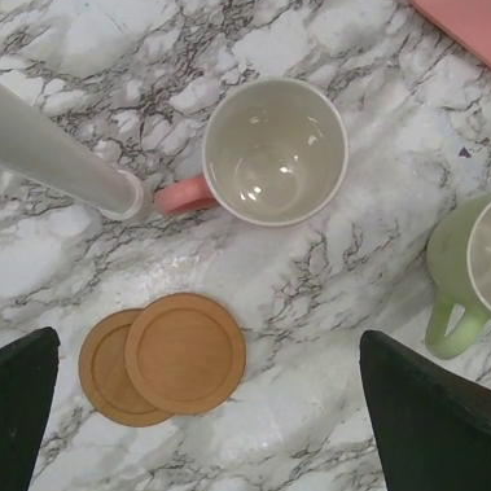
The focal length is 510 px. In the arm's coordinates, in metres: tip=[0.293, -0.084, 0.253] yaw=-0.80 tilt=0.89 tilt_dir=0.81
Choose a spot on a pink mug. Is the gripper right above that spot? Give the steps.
Pink mug: pixel (274, 154)
Spot straight below the gripper: (238, 307)
Gap right in the image ≈ 0.027 m
Gap up in the image ≈ 0.112 m
Image right, in the arm's axes = (cos(yaw), sin(yaw)) = (cos(-0.80), sin(-0.80)) = (0.697, -0.717)
Image up, in the arm's axes = (-sin(yaw), cos(yaw)) = (0.717, 0.697)
Move = gap right × image right + gap up × image up = 0.027 × (0.697, -0.717) + 0.112 × (0.717, 0.697) = (0.099, 0.059) m
Target = tip + move = (0.293, -0.084) + (0.099, 0.059) = (0.392, -0.025) m
Length of the move = √(0.099² + 0.059²) = 0.115 m
Lined up (within 0.02 m)? 0.115 ≥ 0.02, so no
